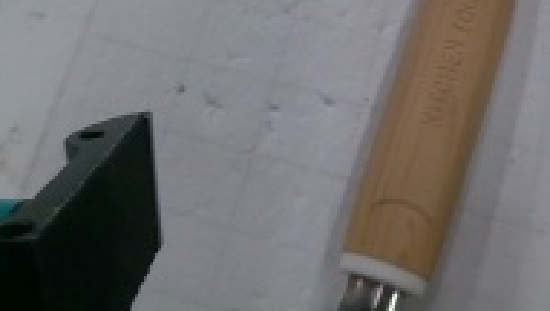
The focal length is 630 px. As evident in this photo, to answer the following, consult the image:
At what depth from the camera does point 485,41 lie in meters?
0.15

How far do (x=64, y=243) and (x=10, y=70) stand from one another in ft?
0.37

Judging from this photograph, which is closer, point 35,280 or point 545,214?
point 35,280

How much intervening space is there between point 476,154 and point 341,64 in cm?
4.3

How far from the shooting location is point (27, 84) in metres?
0.17

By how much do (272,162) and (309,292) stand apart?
0.03 meters

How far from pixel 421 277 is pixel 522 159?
0.151 feet

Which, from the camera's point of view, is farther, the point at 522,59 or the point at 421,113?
the point at 522,59

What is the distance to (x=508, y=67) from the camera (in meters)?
0.16

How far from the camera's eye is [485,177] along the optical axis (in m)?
0.16

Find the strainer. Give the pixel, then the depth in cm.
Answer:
(384, 251), 13.6 cm

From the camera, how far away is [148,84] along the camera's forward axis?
0.554 feet

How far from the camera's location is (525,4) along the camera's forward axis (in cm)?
16.7

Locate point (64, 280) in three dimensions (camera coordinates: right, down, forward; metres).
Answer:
(-0.024, 0.014, 0.074)

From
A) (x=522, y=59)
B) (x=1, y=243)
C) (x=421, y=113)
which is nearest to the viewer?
(x=1, y=243)

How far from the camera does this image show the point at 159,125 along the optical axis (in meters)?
0.17

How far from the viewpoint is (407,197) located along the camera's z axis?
0.453ft

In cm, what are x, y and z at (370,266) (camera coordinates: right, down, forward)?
(2.1, 2.4, 13.6)
